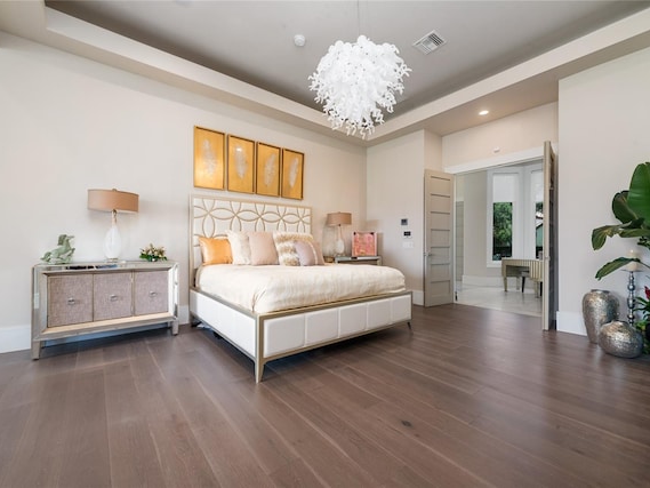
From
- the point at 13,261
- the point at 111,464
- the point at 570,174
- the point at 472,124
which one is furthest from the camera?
the point at 472,124

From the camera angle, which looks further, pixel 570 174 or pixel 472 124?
pixel 472 124

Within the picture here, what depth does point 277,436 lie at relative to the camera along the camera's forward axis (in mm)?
1584

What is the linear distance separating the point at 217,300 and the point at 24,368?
1.61 m

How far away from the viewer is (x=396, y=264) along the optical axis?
5.58m

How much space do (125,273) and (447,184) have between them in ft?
17.2

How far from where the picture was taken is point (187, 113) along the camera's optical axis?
149 inches

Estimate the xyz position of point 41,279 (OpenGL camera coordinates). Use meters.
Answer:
(-2.57, -0.32, -2.52)

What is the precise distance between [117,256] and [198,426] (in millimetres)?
2334

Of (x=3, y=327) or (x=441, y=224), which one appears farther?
(x=441, y=224)

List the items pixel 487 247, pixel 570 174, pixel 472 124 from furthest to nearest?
pixel 487 247 > pixel 472 124 > pixel 570 174

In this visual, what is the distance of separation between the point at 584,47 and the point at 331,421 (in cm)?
446

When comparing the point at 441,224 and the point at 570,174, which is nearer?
the point at 570,174

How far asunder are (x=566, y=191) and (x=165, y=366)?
4.87 meters

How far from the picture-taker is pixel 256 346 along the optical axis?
221 centimetres

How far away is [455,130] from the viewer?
5.15 metres

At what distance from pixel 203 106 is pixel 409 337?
411 cm

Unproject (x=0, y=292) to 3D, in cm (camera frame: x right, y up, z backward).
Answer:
(-319, -47, -272)

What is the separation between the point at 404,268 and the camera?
542cm

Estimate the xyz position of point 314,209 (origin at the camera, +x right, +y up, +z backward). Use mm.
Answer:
(-194, 638, -5217)

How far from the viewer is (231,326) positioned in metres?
2.60

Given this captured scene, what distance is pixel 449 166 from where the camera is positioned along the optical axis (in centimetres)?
530

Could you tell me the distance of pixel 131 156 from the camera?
11.1 feet
